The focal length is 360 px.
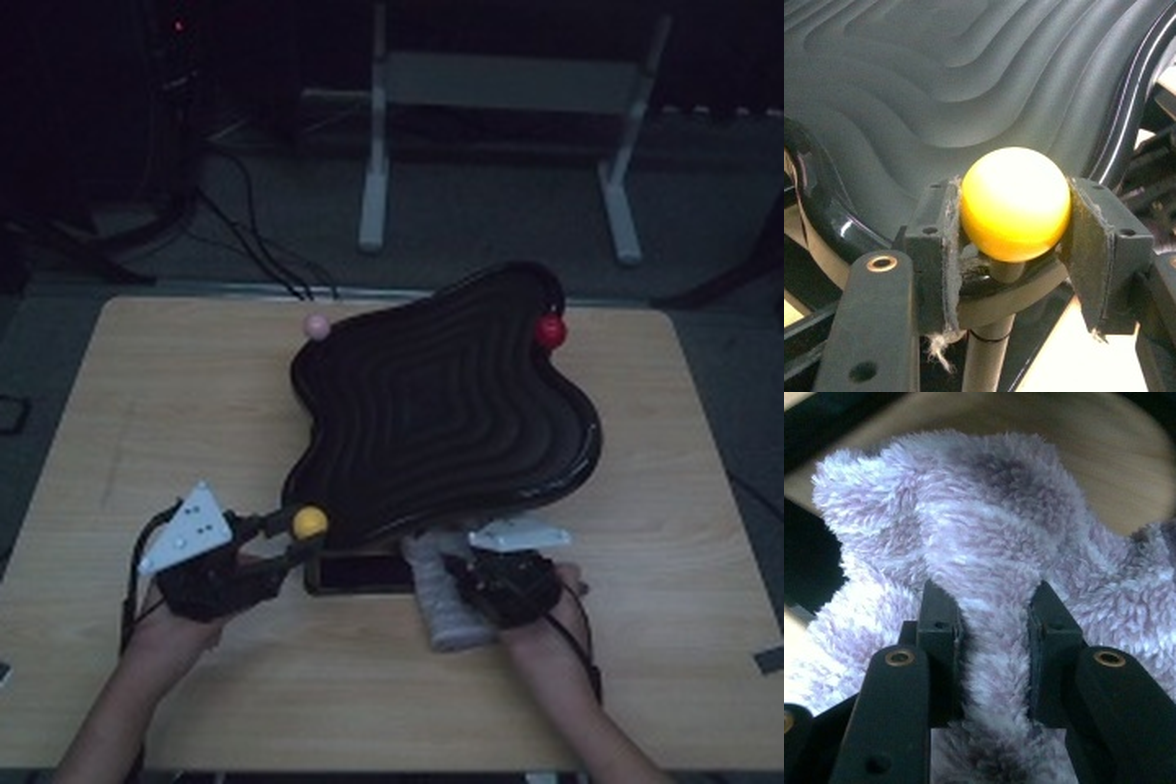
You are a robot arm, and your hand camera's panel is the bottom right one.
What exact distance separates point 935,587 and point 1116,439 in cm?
16.2

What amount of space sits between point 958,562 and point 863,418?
0.495 feet

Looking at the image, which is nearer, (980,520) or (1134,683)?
(1134,683)

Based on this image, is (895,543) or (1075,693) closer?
(1075,693)

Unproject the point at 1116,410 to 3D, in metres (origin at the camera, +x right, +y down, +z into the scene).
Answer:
(0.081, -0.106, 0.218)

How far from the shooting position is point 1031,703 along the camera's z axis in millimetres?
85

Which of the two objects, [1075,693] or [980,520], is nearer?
[1075,693]

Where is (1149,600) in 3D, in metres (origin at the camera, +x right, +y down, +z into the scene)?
(0.049, 0.004, 0.109)

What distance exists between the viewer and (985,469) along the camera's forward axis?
99mm

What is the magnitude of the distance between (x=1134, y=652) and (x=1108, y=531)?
4.4cm

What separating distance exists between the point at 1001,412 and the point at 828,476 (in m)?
0.141

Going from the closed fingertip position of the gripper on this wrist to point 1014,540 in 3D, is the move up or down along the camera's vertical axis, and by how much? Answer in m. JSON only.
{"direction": "up", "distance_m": 0.019}

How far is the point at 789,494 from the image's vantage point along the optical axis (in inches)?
6.43

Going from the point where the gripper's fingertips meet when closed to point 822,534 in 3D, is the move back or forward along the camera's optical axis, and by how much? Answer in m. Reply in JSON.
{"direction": "forward", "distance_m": 0.029}

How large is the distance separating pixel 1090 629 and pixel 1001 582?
0.108 ft

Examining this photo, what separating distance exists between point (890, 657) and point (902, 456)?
61mm

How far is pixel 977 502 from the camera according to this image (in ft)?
0.315

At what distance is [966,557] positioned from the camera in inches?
3.63

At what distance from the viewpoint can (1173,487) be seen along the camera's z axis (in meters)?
0.185

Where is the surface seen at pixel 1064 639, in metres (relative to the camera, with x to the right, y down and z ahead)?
(0.018, 0.011, 0.078)

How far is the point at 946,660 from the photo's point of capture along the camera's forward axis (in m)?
0.077

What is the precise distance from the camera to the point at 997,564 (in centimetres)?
9.2

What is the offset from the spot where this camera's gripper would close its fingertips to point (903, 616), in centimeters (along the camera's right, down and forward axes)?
(-2.1, 0.2, -1.2)

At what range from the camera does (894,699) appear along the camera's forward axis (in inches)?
2.32

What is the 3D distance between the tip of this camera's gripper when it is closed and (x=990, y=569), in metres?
0.024
